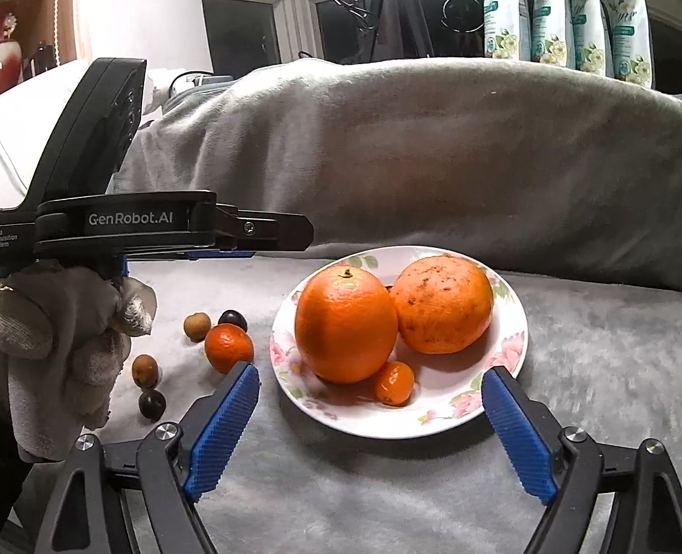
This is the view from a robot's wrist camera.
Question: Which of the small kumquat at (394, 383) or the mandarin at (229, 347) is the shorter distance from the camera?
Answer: the small kumquat

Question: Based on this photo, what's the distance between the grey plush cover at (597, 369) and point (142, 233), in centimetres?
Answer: 27.3 centimetres

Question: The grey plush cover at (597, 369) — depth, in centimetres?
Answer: 16.3 centimetres

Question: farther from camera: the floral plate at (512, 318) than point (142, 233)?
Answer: yes

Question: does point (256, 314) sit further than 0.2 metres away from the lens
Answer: yes

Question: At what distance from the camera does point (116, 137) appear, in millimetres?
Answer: 123 millimetres

